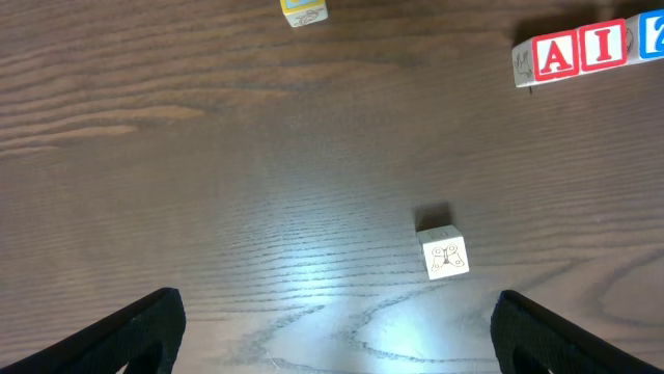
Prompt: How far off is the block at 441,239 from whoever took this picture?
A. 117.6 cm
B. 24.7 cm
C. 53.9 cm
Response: B. 24.7 cm

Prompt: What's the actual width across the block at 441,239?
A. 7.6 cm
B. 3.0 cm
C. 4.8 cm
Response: B. 3.0 cm

